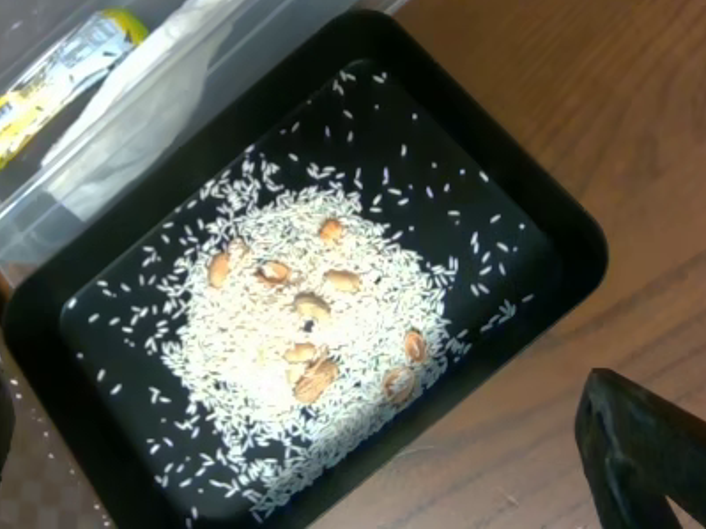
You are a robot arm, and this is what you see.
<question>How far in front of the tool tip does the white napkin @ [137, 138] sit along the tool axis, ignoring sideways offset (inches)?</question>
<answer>8.7 in.</answer>
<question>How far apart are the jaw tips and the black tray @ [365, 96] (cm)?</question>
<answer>26.4 cm.</answer>
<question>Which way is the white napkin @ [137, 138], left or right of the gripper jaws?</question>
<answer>Left.</answer>
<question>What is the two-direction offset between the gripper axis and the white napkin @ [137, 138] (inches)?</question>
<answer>Left by 3.2 in, down by 0.9 in.</answer>
